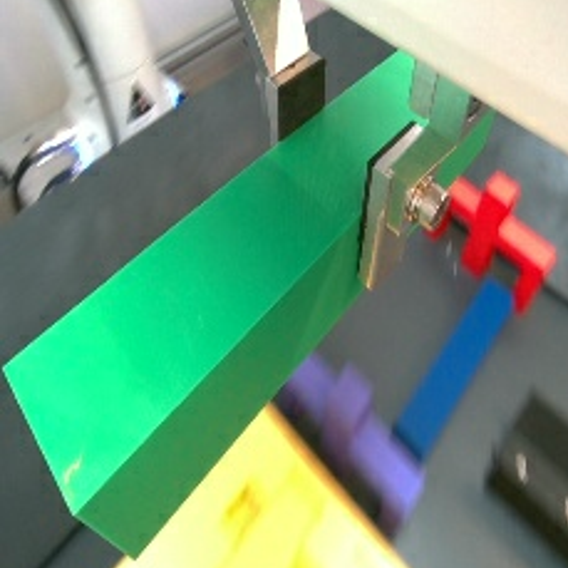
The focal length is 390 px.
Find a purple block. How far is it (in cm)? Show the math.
Location: (378, 460)
Edge pixels: (365, 482), (415, 461)
Span in the image = √((415 − 365)² + (482 − 461)²) = 54 px
True span ≈ 4.6 cm
Depth = focal length × true span / span in the image = 390 × 4.6 / 54 = 33.2 cm
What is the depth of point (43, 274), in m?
0.353
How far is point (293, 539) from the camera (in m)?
0.323
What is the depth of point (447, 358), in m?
0.421
